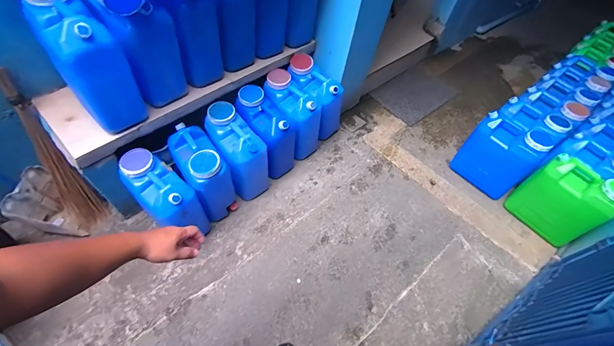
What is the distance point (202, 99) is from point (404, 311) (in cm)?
129.4

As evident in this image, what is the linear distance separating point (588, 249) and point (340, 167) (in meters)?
1.15

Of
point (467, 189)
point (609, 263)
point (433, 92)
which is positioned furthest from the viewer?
point (433, 92)

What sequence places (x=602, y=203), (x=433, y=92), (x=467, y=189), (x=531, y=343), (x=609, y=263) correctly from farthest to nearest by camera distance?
(x=433, y=92) → (x=467, y=189) → (x=602, y=203) → (x=609, y=263) → (x=531, y=343)

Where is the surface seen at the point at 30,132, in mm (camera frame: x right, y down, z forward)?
(-1117, -162, 1227)

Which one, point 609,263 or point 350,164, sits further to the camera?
point 350,164

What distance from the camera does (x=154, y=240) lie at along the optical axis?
0.56m

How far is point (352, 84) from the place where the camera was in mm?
1847

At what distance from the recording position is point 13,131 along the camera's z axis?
3.965ft

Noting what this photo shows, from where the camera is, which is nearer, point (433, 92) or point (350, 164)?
point (350, 164)

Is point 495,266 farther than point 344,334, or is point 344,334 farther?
point 495,266

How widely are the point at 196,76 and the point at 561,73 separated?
7.026 ft

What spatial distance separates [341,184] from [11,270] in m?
1.43

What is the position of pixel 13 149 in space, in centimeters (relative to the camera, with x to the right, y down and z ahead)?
(-121.5, -9.8, 125.5)

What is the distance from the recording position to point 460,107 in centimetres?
216.9

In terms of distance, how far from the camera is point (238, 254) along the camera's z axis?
4.717 feet

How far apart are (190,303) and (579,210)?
179.4 cm

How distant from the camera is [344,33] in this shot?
1.52m

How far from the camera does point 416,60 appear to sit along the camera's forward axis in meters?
2.41

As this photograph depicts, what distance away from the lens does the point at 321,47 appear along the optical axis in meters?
1.65

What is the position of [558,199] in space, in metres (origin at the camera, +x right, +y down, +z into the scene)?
(1.196, 0.125, 1.444)

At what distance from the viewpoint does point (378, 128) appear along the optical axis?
1.98 m

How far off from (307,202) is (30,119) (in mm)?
1228
